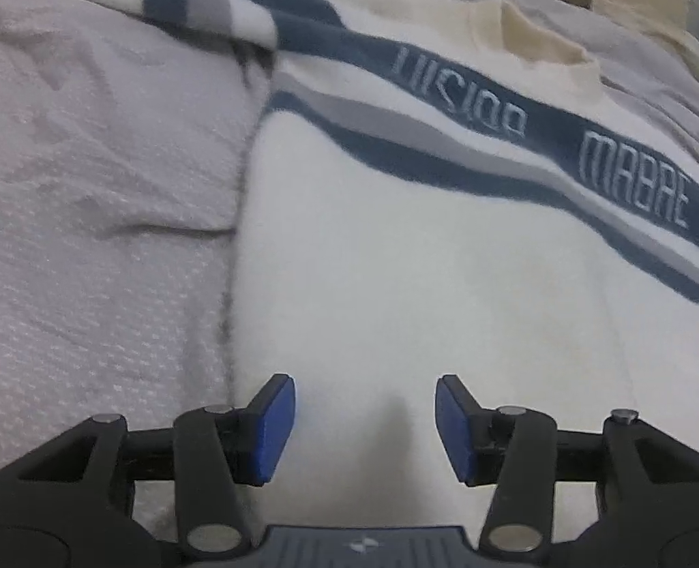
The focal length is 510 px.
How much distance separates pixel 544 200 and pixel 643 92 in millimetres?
505

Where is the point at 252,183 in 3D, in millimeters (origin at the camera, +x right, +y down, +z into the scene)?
(-50, -52, 255)

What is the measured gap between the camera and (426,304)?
25.3 cm

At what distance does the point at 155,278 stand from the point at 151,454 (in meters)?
0.145

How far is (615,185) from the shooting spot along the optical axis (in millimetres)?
426

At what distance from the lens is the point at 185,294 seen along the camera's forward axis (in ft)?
0.736

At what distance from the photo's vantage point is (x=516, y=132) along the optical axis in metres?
0.419

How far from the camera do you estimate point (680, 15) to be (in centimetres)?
80.3

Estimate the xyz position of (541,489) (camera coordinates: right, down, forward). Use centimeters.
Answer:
(3.0, 3.3, 7.2)

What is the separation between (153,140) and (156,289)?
0.095 meters

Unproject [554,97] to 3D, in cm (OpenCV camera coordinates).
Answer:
(20.8, -18.9, 46.0)

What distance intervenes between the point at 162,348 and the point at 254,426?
0.376 ft

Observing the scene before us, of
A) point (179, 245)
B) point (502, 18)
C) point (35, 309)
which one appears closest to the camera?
point (35, 309)

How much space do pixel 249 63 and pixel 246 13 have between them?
0.041 m

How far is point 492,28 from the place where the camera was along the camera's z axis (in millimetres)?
507

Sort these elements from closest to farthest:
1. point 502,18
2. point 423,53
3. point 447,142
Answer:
point 447,142
point 423,53
point 502,18

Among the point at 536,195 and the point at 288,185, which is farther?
the point at 536,195

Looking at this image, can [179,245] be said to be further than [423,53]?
No

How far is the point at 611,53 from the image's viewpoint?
2.207ft

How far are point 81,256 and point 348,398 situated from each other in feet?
0.452

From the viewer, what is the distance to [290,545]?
0.060 metres

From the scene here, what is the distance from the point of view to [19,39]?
27.2 centimetres

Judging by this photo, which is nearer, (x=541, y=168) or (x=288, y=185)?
(x=288, y=185)
